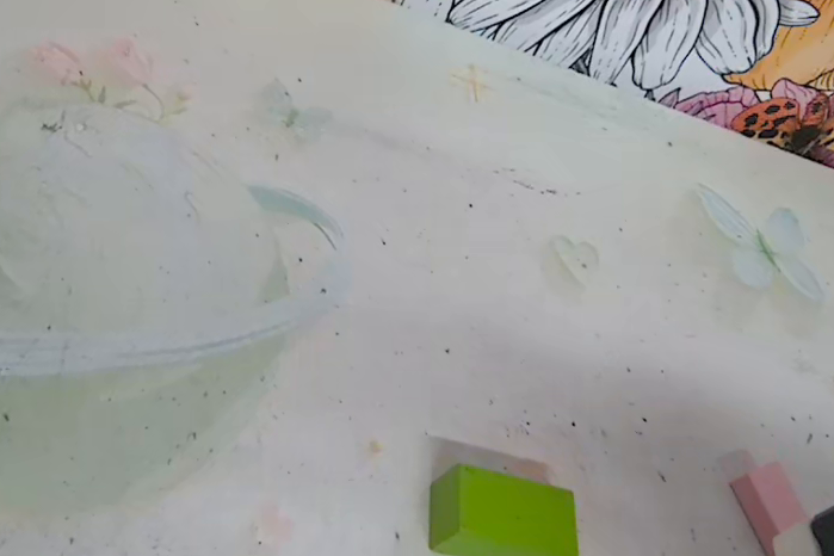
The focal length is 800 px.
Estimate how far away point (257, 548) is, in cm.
33.0
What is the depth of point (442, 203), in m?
0.481
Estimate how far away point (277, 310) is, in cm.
39.4
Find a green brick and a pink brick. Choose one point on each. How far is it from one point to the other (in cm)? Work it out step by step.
Green brick: pixel (498, 518), depth ≈ 35.0 cm
Pink brick: pixel (768, 493), depth ≈ 44.8 cm
Difference across the image ≈ 16.5 cm
Depth difference = 44.8 - 35.0 = 9.8 cm
Total distance = sqrt(difference across the image^2 + depth difference^2) = sqrt(16.5^2 + 9.8^2) = 19.2 cm
